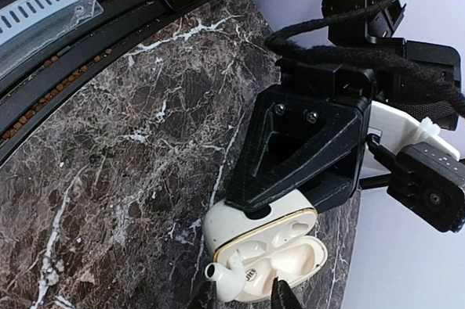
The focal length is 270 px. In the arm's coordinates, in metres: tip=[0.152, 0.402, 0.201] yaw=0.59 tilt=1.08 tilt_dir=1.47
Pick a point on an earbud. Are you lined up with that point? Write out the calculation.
Earbud: pixel (233, 274)
Where the gripper would land, going straight down: (226, 289)
Error right in the picture ≈ 0.004 m
Error up in the picture ≈ 0.006 m
Picture right, in the arm's axes = (cos(yaw), sin(yaw)) = (cos(0.59), sin(0.59)) = (0.831, 0.556)
Picture up, in the arm's axes = (-sin(yaw), cos(yaw)) = (-0.556, 0.831)
Move = error right × picture right + error up × picture up = 0.004 × (0.831, 0.556) + 0.006 × (-0.556, 0.831) = (0.000, 0.007) m
Goal = tip + move = (0.152, 0.402) + (0.000, 0.007) = (0.152, 0.409) m
Distance to move = √(0.000² + 0.007²) = 0.007 m
Lined up (within 0.02 m)? 0.007 < 0.02, so yes
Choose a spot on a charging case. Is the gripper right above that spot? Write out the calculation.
Charging case: pixel (263, 238)
Where the gripper would land, going straight down: (226, 289)
Error right in the picture ≈ 0.016 m
Error up in the picture ≈ 0.020 m
Picture right, in the arm's axes = (cos(yaw), sin(yaw)) = (cos(0.59), sin(0.59)) = (0.831, 0.556)
Picture up, in the arm's axes = (-sin(yaw), cos(yaw)) = (-0.556, 0.831)
Move = error right × picture right + error up × picture up = 0.016 × (0.831, 0.556) + 0.020 × (-0.556, 0.831) = (0.002, 0.026) m
Goal = tip + move = (0.152, 0.402) + (0.002, 0.026) = (0.154, 0.428) m
Distance to move = √(0.002² + 0.026²) = 0.026 m
Lined up (within 0.02 m)? 0.026 ≥ 0.02, so no
